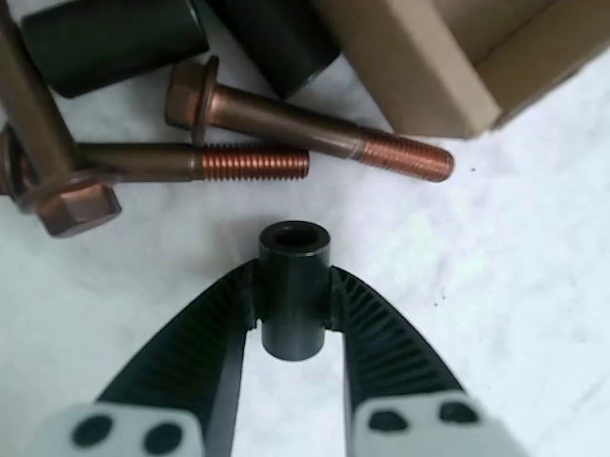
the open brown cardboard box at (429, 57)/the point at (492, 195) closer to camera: The open brown cardboard box at (429, 57).
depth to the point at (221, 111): 98 mm.
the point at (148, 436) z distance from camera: 70 mm.
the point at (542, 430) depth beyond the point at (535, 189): 21 mm.
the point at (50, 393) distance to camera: 118 mm.
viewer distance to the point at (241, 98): 99 mm.
